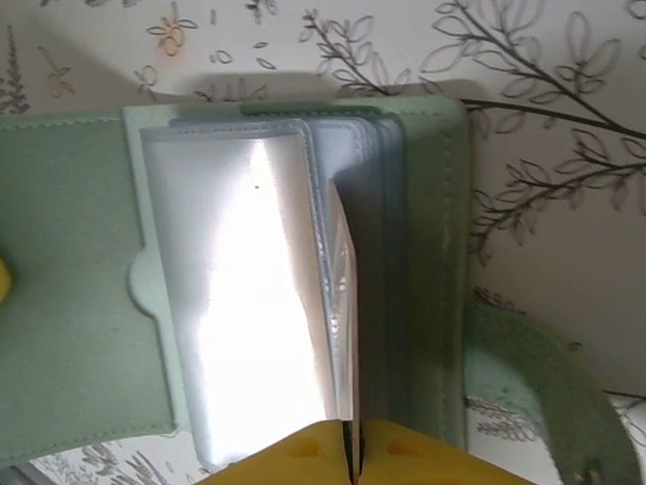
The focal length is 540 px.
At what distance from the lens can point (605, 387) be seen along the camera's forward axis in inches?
3.90

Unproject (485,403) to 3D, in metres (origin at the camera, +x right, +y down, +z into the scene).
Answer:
(0.035, 0.035, 0.115)

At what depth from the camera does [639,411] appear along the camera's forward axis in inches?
3.79

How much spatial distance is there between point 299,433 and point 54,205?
10.0 centimetres

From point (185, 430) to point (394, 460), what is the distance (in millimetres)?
125

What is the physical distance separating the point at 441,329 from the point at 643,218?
0.044 meters

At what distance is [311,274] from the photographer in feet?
0.395

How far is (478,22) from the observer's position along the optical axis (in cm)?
9.5

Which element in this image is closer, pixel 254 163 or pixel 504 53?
pixel 504 53

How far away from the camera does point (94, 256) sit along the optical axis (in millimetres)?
153

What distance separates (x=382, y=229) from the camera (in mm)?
106

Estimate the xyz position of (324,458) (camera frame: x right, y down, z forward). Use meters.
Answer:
(0.000, 0.031, 0.077)

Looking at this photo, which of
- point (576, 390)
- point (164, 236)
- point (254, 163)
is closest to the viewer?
point (576, 390)

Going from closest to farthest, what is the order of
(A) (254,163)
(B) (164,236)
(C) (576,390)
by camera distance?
(C) (576,390)
(A) (254,163)
(B) (164,236)

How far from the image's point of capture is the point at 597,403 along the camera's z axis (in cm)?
8.9

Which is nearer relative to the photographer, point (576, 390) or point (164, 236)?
point (576, 390)

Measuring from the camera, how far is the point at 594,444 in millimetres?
86

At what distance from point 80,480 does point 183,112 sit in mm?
215

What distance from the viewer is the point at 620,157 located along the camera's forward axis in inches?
3.44

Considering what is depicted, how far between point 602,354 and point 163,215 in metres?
0.103

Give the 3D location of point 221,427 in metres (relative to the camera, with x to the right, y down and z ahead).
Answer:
(-0.028, 0.051, 0.150)

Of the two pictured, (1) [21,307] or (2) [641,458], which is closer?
(2) [641,458]

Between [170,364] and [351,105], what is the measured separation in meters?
0.102
